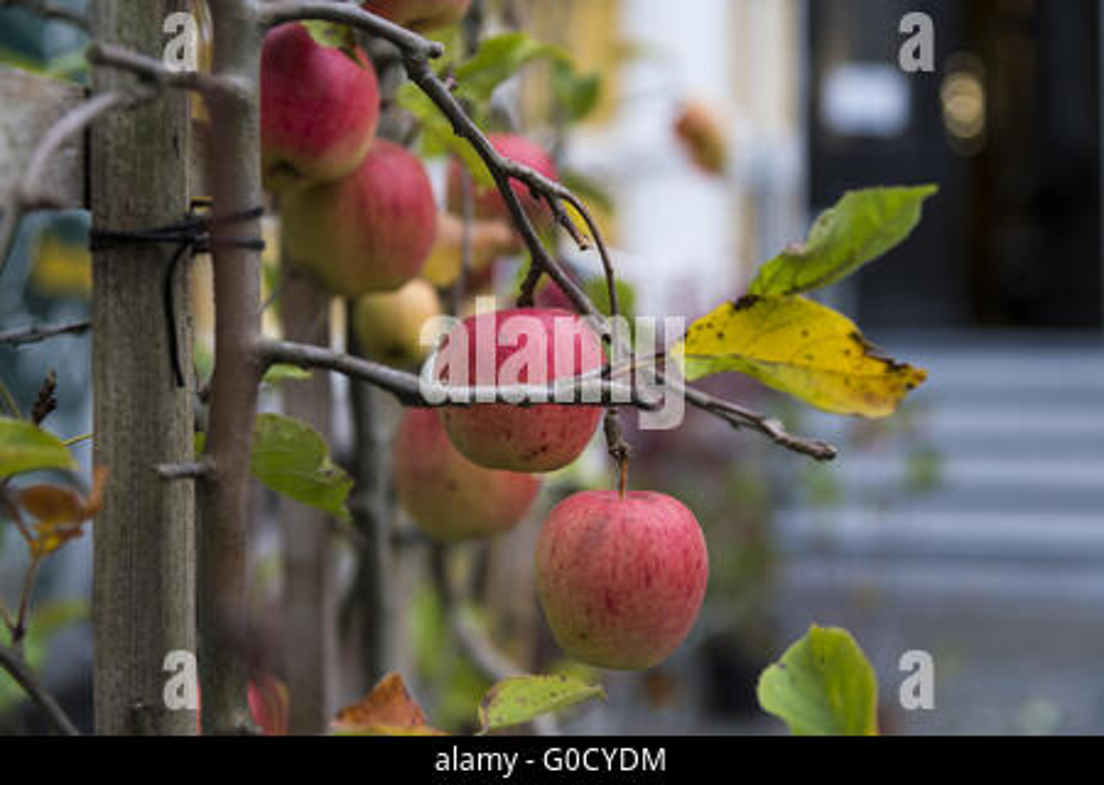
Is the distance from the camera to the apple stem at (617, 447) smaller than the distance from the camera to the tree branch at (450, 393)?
no
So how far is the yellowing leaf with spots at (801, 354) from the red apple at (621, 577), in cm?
approx. 12.0 cm
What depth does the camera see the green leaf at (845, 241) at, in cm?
approx. 76.7 cm
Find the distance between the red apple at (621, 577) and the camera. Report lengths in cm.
approx. 80.8 cm
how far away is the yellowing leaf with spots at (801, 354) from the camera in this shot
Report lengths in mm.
approx. 791 mm
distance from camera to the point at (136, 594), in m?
approx. 0.725 m
